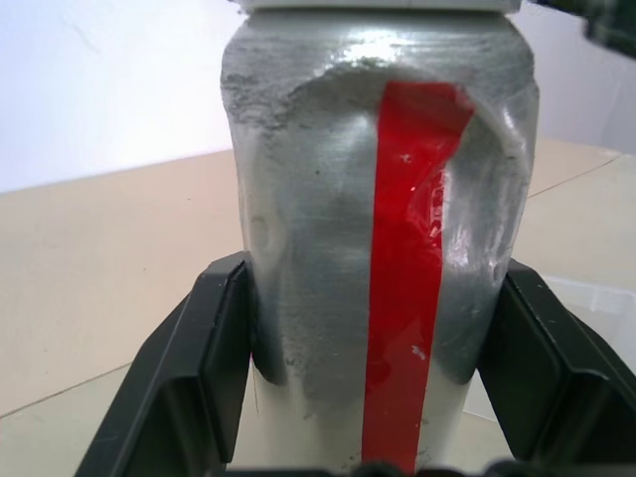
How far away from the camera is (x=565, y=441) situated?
6.5 cm

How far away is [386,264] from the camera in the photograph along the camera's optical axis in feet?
0.204

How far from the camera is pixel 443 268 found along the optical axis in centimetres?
6.3

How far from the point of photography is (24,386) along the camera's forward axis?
242mm

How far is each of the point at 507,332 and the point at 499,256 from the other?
1.6 cm

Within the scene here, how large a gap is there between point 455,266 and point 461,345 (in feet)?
0.060

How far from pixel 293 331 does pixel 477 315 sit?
0.110 feet

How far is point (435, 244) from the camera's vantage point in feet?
0.201

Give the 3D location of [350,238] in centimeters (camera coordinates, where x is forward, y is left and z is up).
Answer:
(6.2, -0.5, 0.0)

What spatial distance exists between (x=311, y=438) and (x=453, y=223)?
0.174 feet

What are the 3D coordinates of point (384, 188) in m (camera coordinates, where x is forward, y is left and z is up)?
(0.059, -0.010, 0.008)

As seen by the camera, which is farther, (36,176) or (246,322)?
(36,176)

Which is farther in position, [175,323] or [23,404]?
[23,404]

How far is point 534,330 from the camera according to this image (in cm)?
6.6

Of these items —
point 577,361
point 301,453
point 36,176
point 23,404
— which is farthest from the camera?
point 36,176

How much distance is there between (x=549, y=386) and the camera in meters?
0.063

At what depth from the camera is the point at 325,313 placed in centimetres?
6.7

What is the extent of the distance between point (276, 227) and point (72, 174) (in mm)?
564

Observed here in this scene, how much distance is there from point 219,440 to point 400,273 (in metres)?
0.043

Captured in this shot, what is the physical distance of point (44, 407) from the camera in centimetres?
23.1

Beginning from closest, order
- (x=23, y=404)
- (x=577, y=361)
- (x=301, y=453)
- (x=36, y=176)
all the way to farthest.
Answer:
(x=577, y=361) < (x=301, y=453) < (x=23, y=404) < (x=36, y=176)

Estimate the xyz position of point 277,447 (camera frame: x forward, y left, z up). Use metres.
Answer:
(0.088, 0.009, -0.047)
